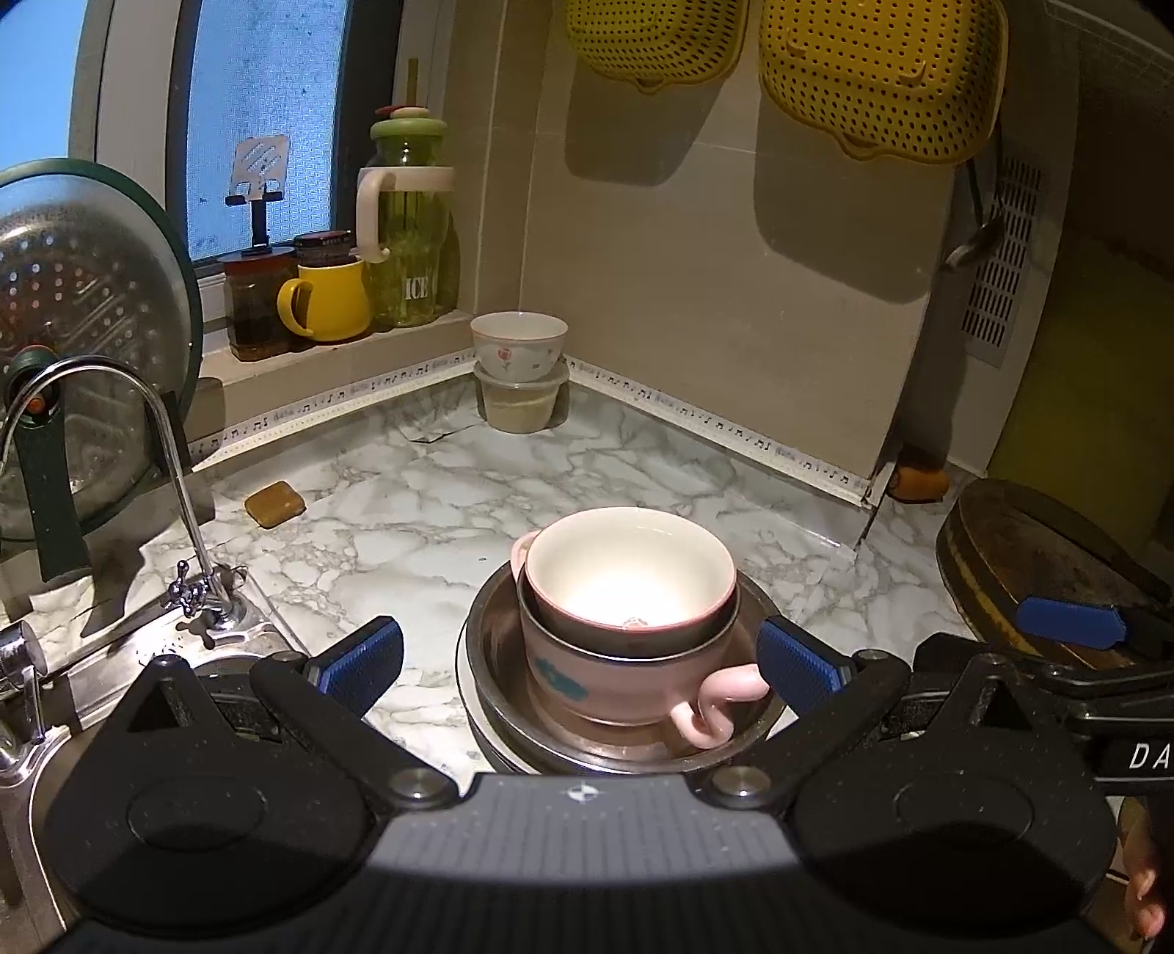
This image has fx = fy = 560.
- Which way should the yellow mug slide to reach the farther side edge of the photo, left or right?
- right
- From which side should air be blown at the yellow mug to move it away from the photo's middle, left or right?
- right
